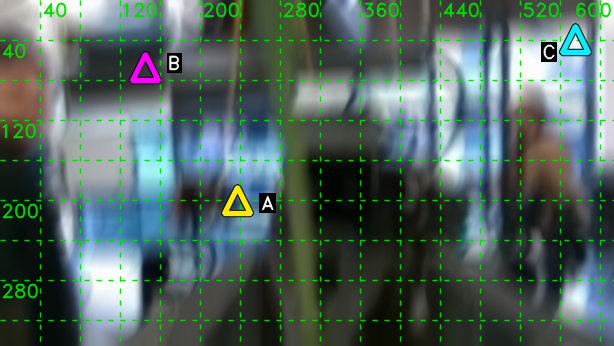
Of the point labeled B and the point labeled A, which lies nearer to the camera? The point labeled A
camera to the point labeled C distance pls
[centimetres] About 450 cm
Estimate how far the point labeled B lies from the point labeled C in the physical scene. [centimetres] About 426 cm
